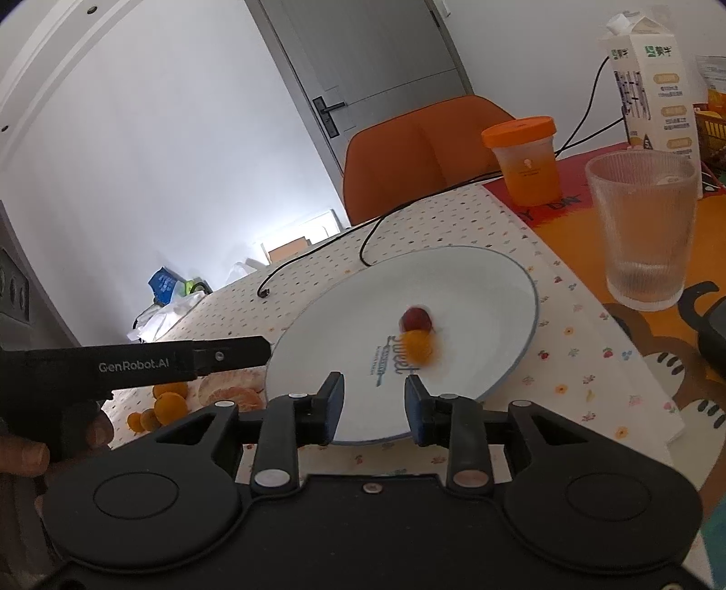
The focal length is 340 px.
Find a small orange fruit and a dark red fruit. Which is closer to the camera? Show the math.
Small orange fruit: pixel (170, 406), depth ≈ 29.8 cm
Dark red fruit: pixel (417, 318), depth ≈ 26.7 cm
Comparison: 26.7 < 29.8
Closer: dark red fruit
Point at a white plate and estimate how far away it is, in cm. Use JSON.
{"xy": [480, 300], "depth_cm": 25.9}
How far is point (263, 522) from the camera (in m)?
0.044
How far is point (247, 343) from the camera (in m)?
0.175
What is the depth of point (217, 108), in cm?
150.1
